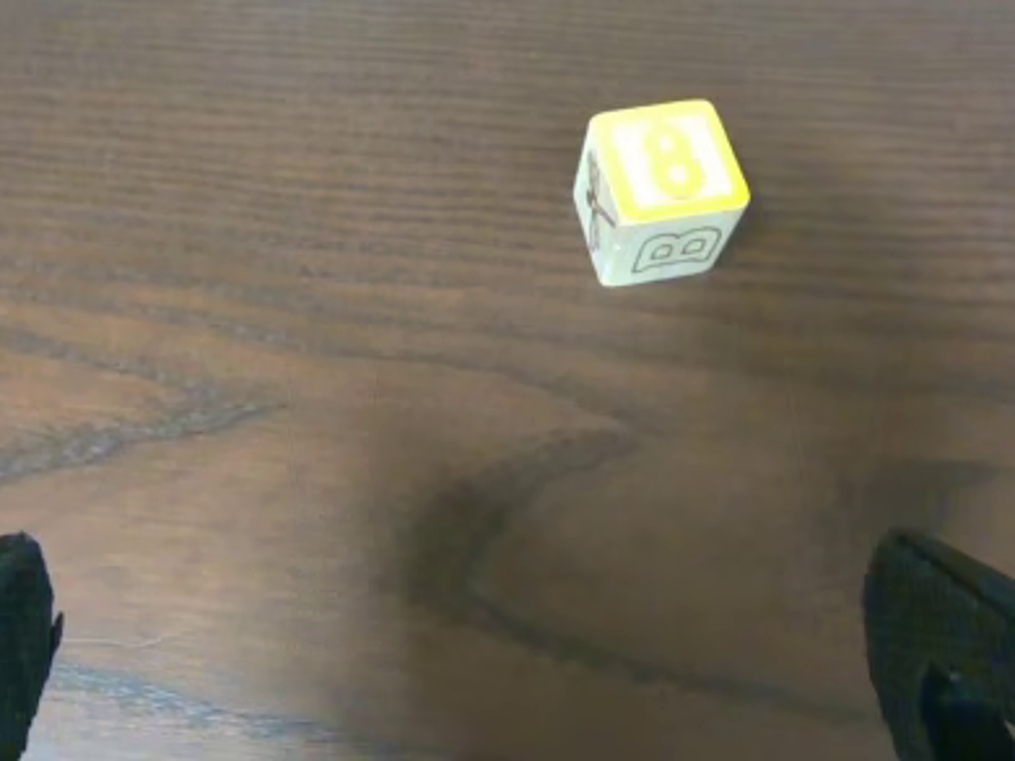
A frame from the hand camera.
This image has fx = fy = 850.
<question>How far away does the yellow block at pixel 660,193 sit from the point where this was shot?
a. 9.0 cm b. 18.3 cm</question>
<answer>b.</answer>
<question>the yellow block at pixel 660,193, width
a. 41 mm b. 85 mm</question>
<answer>a.</answer>
